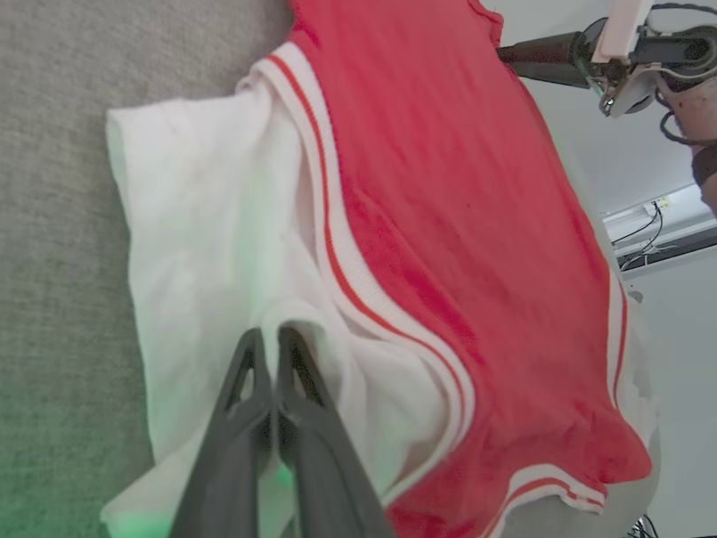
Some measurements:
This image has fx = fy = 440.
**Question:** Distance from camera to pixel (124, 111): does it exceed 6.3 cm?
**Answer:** Yep.

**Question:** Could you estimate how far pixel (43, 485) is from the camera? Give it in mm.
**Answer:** 74 mm.

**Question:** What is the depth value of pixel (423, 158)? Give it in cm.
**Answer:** 21 cm.

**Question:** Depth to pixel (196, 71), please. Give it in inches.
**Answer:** 5 in.

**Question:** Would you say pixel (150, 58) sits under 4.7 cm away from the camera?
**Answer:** Nope.

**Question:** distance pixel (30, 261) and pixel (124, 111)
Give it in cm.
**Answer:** 4 cm.

